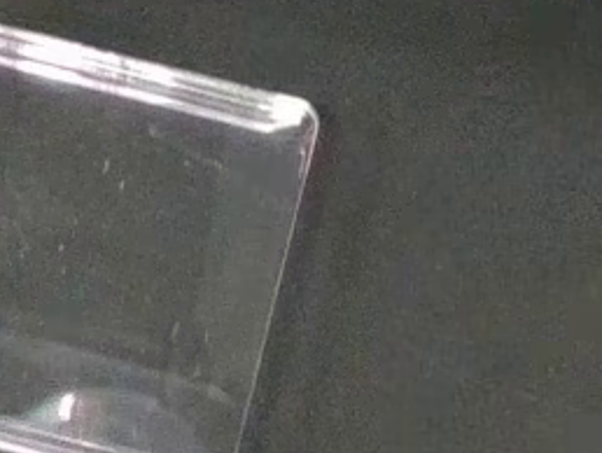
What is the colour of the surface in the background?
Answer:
Dark grey or black
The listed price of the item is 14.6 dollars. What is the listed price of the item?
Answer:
14.6 dollars
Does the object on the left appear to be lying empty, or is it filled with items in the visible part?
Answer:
It appears empty
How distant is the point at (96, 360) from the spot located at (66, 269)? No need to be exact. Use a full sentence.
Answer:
The distance from the spot located at (66, 269) to the point at (96, 360) is 2 centimetres.
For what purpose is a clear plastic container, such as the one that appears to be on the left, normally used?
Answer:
Holding or storing items
